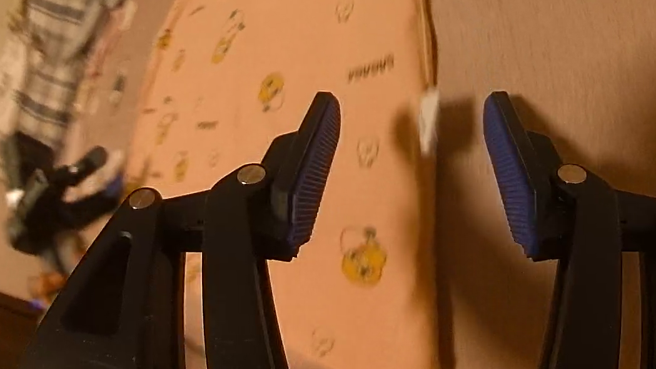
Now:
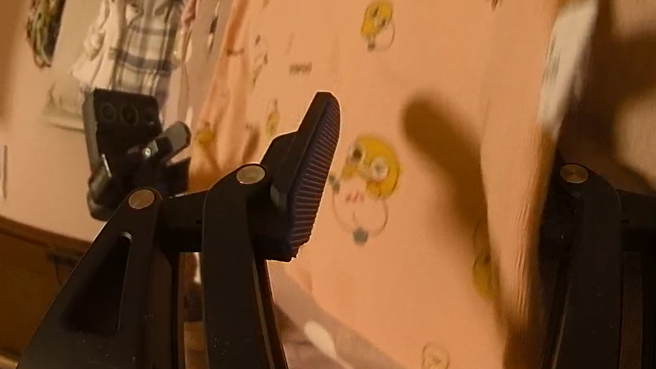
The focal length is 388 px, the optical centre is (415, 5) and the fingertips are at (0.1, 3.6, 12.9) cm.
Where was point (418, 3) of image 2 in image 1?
[302, 79]
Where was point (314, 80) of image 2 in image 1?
[220, 134]
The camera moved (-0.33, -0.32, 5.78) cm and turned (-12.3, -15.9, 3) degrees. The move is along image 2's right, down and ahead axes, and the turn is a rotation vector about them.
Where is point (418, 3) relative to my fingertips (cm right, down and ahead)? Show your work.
In image 1: (302, 79)
Lens distortion: small
Without the rotation = (302, 79) rotated by (12.3, 15.9, -3) degrees = (416, -4)
Disparity in y = -4 - 3 = -7 px, too small to triangulate
Depth ≈ 15.1 cm
Right of the camera = (x - centre x) × depth / focal length = (418 - 415) × 15.1 / 388 = 0.1 cm
Down from the camera = (y - centre y) × depth / focal length = (3 - 5) × 15.1 / 388 = -0.1 cm
From the fingertips = (right, down, depth) - fingertips = (0.1, -0.1, 15.1) - (0.1, 3.6, 12.9) = (0.0, -3.7, 2.2) cm
Between the fingers? no
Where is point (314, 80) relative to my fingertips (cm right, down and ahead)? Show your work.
In image 1: (220, 134)
Lens distortion: too large to triangulate
Depth ≈ 20.0 cm
Right of the camera ≈ -5.4 cm
Down from the camera ≈ 4.0 cm
From the fingertips = (right, down, depth) - fingertips = (-5.4, 4.0, 20.0) - (0.1, 3.6, 12.9) = (-5.5, 0.4, 7.1) cm
Between the fingers? no
